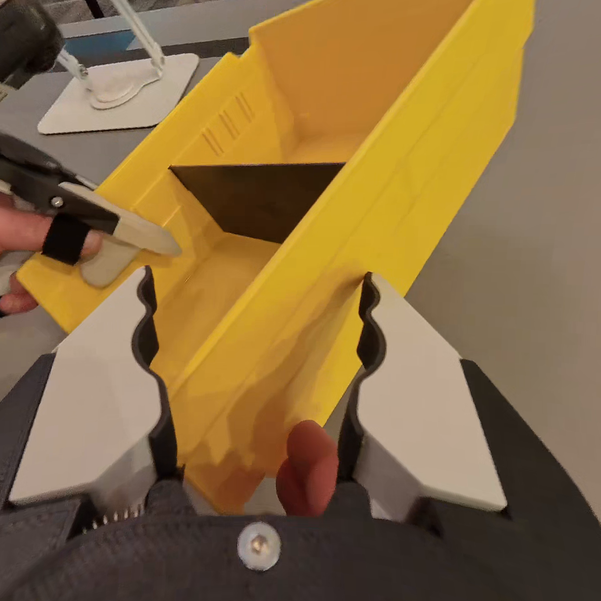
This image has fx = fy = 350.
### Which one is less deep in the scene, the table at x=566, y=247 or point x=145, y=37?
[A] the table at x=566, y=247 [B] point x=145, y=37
[A]

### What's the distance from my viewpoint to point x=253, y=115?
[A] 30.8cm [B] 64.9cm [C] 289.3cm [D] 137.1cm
[A]

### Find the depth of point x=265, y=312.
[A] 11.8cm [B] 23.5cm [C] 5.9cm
[A]

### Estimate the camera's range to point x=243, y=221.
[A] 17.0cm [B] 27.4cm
[B]

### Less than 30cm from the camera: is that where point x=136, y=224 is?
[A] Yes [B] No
[A]

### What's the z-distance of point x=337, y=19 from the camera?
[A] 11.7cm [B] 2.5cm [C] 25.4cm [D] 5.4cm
[C]

